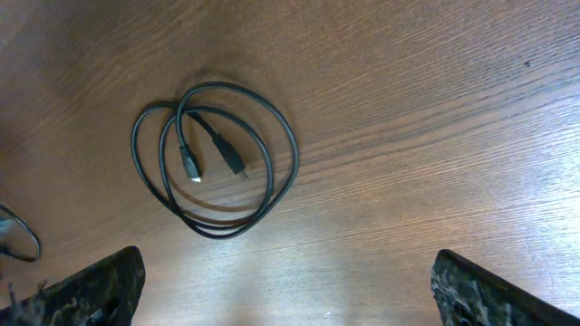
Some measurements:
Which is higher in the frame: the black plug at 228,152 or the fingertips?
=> the black plug at 228,152
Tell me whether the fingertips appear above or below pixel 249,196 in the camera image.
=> below
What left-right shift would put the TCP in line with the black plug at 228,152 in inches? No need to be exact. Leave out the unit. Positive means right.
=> -2
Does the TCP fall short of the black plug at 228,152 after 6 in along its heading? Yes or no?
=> yes
